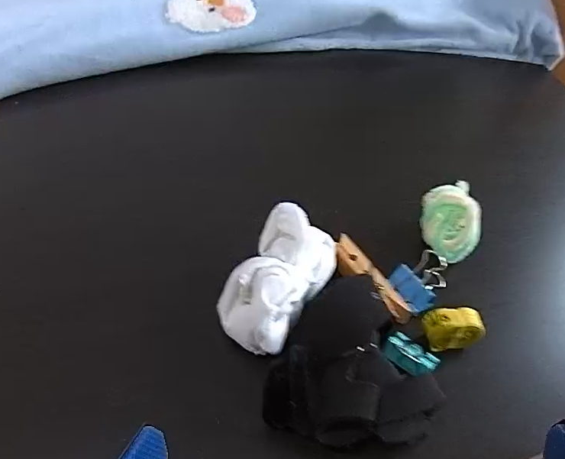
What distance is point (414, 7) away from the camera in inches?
17.12

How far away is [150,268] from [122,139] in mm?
123

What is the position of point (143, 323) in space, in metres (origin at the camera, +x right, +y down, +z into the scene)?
(-0.072, 0.046, 0.230)

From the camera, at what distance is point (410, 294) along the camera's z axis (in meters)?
0.241

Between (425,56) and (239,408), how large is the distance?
1.290 feet

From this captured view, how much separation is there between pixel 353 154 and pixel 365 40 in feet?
0.585

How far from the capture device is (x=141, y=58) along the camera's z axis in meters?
0.388

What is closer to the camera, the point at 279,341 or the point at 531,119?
the point at 279,341

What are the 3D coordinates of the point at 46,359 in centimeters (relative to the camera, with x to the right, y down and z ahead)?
(-12.3, 6.0, 21.2)

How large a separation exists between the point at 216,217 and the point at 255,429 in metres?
0.129

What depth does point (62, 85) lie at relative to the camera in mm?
382

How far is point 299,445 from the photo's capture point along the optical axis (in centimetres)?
19.1

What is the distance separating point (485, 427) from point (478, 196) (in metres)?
0.167

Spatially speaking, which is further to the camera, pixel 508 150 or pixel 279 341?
pixel 508 150

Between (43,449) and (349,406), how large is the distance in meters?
0.144

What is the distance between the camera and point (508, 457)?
7.36 inches

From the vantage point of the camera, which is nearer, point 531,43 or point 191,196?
point 191,196

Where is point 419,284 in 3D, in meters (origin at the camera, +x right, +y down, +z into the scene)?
(0.073, 0.029, 0.241)

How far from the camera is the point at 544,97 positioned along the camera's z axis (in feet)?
1.403

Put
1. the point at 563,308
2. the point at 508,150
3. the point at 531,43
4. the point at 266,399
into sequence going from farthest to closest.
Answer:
the point at 531,43 > the point at 508,150 > the point at 563,308 > the point at 266,399

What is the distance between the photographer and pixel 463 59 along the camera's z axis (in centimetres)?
45.9

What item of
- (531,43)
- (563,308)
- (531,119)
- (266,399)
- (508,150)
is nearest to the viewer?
(266,399)

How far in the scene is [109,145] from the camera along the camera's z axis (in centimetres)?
32.3
